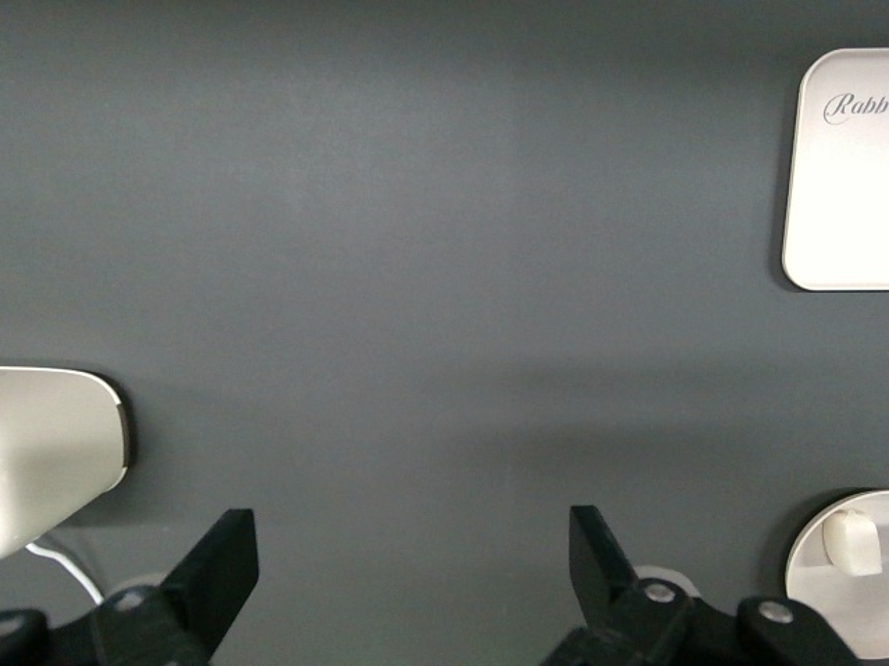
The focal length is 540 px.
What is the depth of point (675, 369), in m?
0.555
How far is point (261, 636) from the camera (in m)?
0.618
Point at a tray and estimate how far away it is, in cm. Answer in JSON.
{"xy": [839, 182], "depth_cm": 51.6}
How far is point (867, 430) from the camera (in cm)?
56.5
